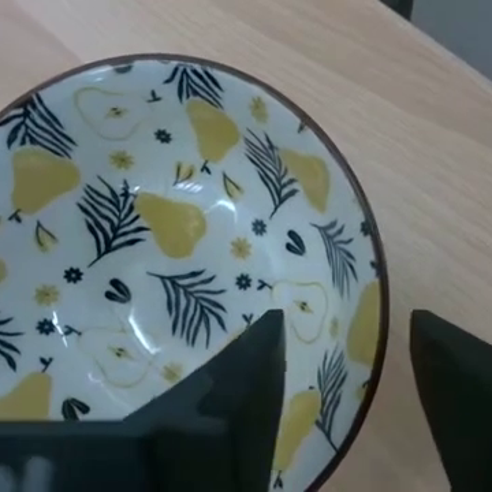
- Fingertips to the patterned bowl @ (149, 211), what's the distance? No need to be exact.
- 0.08 m
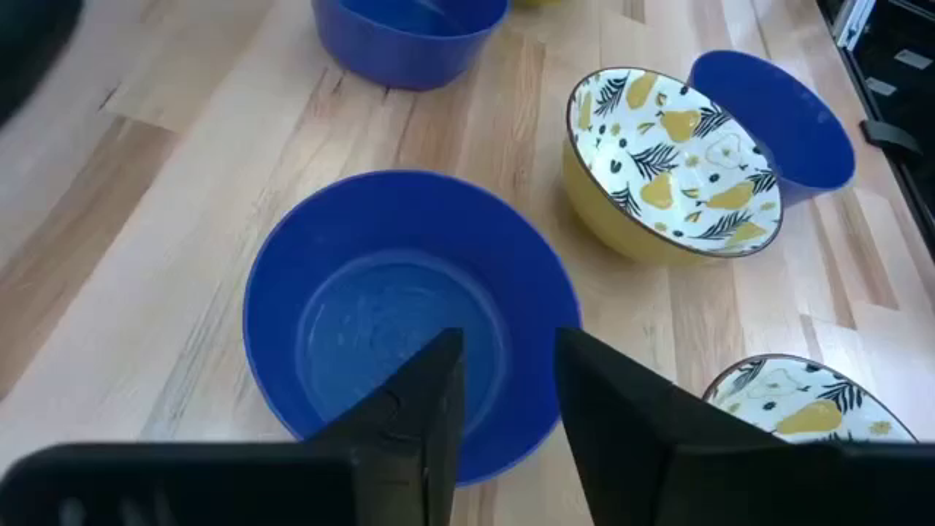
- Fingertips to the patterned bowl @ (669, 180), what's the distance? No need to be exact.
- 0.22 m
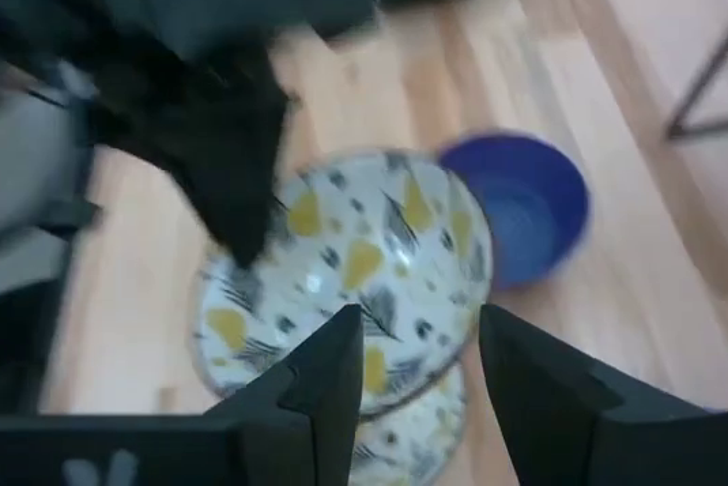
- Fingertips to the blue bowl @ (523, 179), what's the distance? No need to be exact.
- 0.25 m
